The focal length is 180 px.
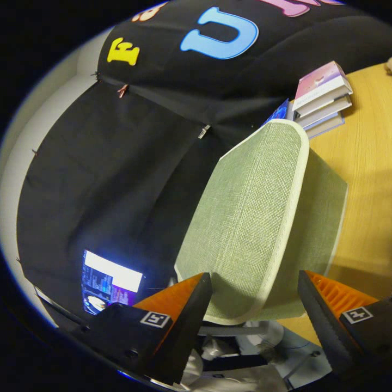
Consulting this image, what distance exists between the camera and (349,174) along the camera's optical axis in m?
0.223

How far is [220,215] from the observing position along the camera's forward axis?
20.9 cm

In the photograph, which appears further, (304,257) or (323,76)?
(323,76)

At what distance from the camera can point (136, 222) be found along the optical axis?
3.208 ft

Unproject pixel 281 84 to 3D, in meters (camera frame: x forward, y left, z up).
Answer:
(0.584, -0.321, 0.587)

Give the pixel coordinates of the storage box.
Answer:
(330,201)

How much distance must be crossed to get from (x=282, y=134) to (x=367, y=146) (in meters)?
0.205

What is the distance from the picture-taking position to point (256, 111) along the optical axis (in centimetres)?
87.0

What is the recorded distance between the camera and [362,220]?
0.554 feet

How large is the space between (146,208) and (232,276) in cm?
90.8

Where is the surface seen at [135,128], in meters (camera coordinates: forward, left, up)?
(1.024, 0.416, 0.476)

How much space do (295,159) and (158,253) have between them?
0.978 meters

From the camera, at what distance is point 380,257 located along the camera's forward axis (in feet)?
0.383

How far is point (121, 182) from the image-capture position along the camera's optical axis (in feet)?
3.238

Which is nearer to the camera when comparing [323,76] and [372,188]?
[372,188]

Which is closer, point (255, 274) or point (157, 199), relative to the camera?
point (255, 274)

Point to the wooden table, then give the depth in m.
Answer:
[382, 136], 0.165 m

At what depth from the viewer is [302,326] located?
17.4 cm

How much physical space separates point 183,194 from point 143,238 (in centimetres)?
36.5

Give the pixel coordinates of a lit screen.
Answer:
(110, 283)
